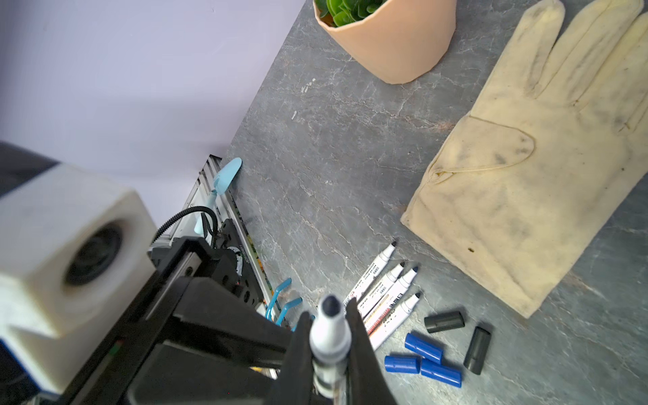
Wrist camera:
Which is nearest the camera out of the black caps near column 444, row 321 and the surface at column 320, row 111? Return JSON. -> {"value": "black caps near column 444, row 321"}
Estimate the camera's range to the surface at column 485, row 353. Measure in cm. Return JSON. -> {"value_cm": 19.7}
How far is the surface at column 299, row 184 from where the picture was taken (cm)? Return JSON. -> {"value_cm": 38.9}
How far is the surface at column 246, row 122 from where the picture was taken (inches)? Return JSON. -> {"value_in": 21.3}
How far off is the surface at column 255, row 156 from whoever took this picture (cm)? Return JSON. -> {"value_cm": 48.9}
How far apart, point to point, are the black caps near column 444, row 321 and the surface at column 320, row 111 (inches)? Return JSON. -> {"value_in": 12.9}
